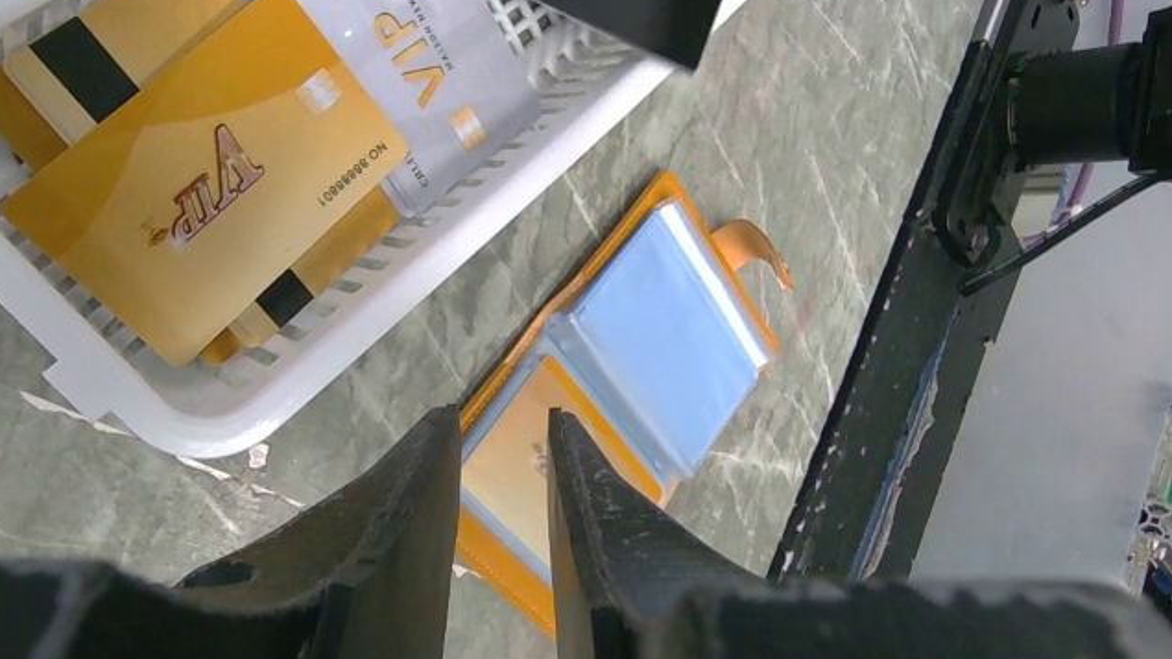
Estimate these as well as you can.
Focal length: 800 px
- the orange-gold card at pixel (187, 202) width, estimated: 53 millimetres.
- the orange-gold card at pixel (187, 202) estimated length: 84 millimetres.
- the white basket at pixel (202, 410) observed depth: 186 millimetres.
